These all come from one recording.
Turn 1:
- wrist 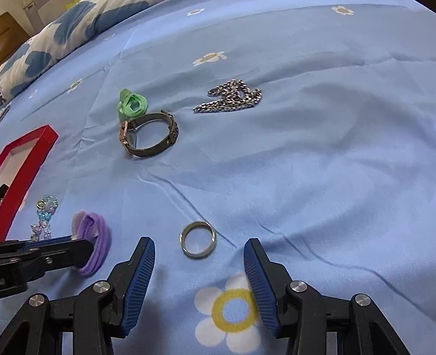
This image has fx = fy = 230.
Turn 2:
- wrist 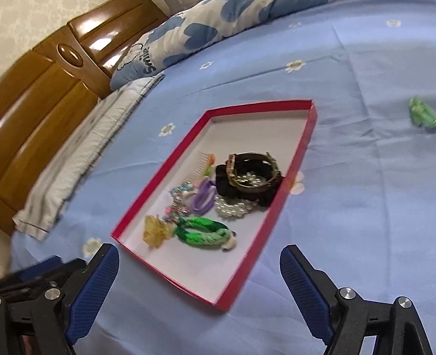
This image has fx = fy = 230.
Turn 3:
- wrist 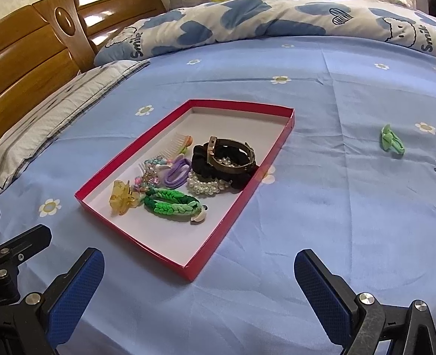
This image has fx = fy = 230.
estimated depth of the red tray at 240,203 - 0.233 meters
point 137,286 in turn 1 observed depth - 0.084 meters
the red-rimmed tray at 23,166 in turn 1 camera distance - 0.237 meters
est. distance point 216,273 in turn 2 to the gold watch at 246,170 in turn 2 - 0.125 meters
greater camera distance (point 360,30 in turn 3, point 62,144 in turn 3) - point 360,30 in turn 3
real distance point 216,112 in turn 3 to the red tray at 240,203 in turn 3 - 0.236 meters
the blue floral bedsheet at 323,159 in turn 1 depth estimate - 0.152 meters
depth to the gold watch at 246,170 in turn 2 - 0.276 meters
